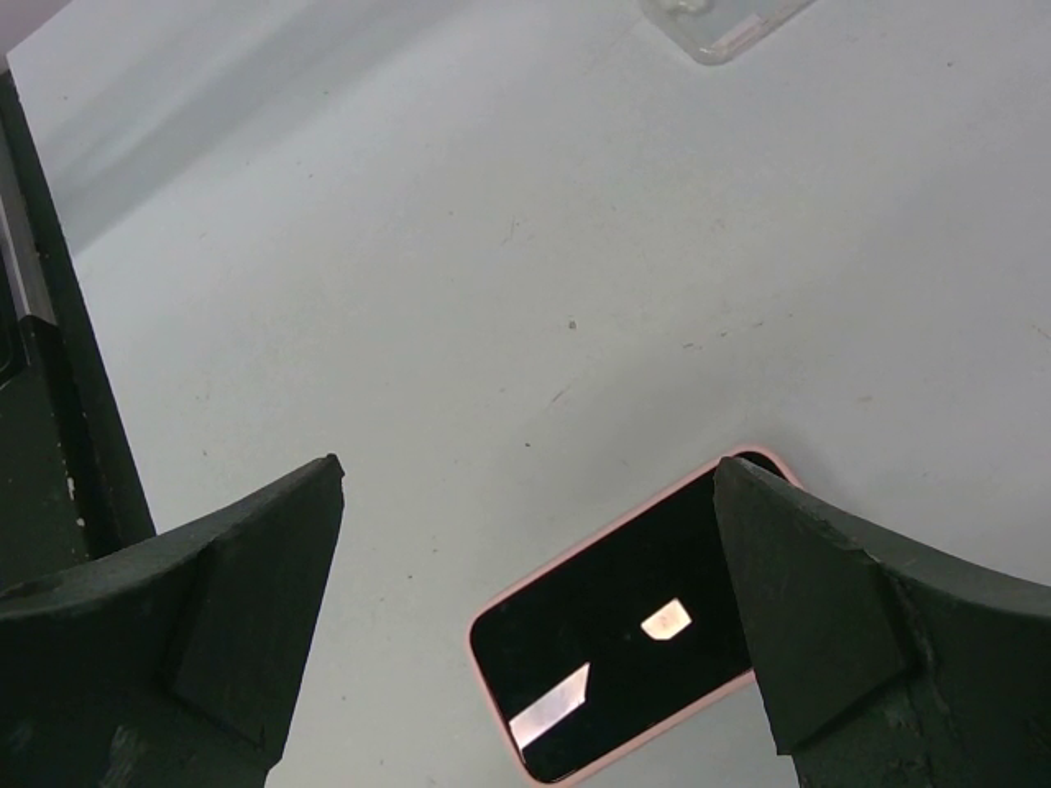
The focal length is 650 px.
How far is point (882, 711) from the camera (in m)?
0.079
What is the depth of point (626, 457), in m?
0.285
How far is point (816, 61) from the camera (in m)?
0.325
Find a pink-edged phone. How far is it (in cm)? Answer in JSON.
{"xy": [633, 665], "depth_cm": 24.7}
